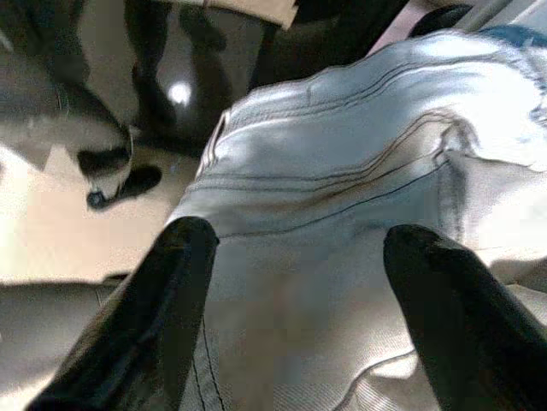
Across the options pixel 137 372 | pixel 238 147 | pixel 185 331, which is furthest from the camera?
pixel 238 147

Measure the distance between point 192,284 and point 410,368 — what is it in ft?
0.23

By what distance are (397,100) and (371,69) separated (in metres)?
0.03

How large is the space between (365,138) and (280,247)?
64 mm

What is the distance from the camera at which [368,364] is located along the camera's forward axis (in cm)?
10.0

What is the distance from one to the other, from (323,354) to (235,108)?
0.16 meters

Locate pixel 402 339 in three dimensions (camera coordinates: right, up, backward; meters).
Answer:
(0.039, -0.041, -0.102)

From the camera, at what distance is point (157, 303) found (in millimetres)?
63

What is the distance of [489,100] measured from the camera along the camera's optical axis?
14.8 cm

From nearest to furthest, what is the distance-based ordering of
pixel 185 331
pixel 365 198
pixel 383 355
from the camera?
pixel 185 331
pixel 383 355
pixel 365 198

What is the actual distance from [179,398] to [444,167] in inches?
5.12

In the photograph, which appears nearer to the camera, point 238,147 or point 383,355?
point 383,355

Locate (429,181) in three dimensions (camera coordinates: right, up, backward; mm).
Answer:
(68, 9, -146)

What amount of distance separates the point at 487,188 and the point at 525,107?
4.4 cm

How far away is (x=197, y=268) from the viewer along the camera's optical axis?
8.3 cm

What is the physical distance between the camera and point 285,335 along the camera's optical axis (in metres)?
0.12

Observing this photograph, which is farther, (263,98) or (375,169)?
(263,98)

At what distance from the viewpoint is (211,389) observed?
0.11 m

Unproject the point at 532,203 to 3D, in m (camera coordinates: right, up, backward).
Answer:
(0.101, 0.000, -0.131)

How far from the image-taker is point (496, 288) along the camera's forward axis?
67 mm

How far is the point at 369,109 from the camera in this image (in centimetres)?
16.8

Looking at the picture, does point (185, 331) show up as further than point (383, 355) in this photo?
No

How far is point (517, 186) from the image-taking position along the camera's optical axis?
0.14m
